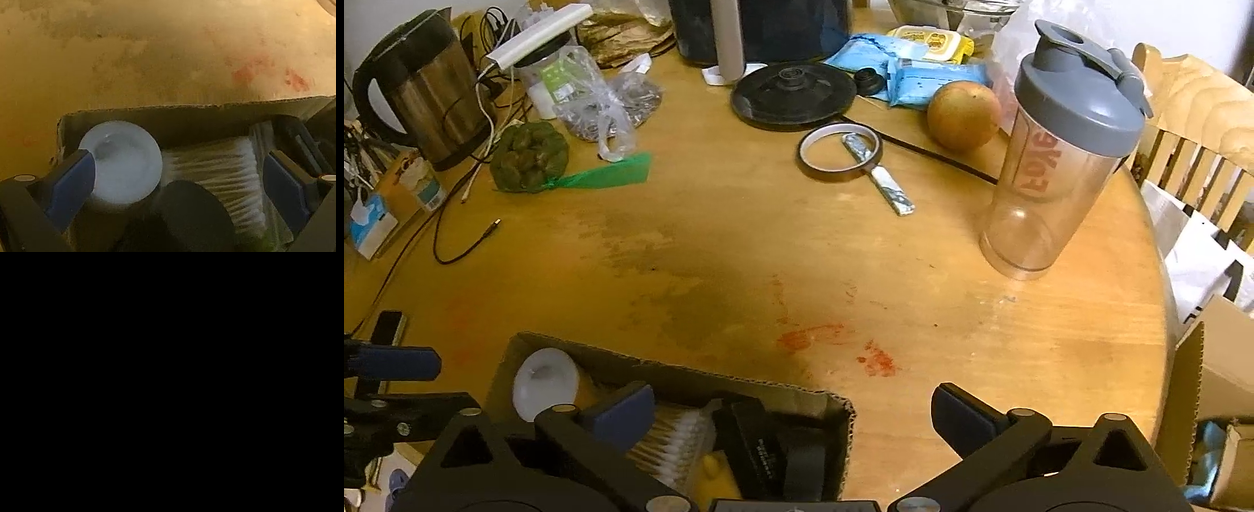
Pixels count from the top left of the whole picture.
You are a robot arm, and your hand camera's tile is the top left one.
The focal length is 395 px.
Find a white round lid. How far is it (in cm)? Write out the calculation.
Location: (120, 159)
Edge pixels: (114, 120), (130, 207)
Span in pixels = sqrt((130 - 114)^2 + (207 - 120)^2) = 88 px
Actual span ≈ 5.0 cm
Depth = focal length * actual span / span in pixels = 395 * 5.0 / 88 = 22.4 cm
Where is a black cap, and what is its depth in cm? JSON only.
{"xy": [196, 217], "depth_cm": 19.4}
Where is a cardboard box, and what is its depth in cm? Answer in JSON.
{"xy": [183, 110], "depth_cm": 23.4}
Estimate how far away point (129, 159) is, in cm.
21.5
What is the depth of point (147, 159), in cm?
21.9
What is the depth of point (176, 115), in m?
0.24
